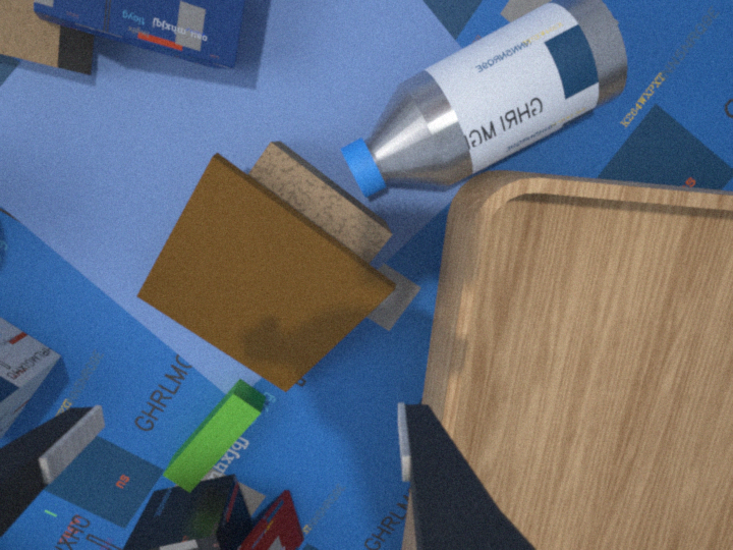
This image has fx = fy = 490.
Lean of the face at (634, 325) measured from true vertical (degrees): 90
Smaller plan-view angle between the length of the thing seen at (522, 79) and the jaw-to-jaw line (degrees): 26
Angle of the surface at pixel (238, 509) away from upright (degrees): 0
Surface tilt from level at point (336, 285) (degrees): 24
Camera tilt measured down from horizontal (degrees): 74
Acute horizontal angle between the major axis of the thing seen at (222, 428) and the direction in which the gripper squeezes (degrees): 48
